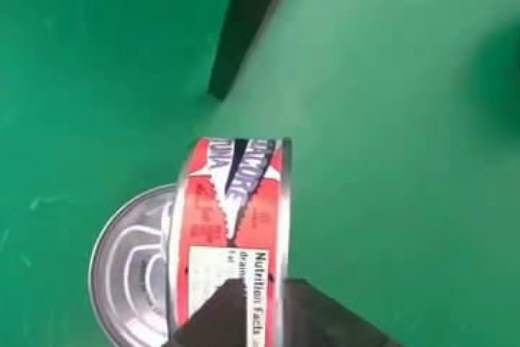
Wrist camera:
**Question:** How far is the red-labelled tin at column 241, row 242 from the fingertips, broken down into sideways, up-down and forward-back in centimeters? Format: JSON Count right and down and forward as positive.
**Answer:** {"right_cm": -0.5, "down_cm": -0.6, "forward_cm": 2.0}

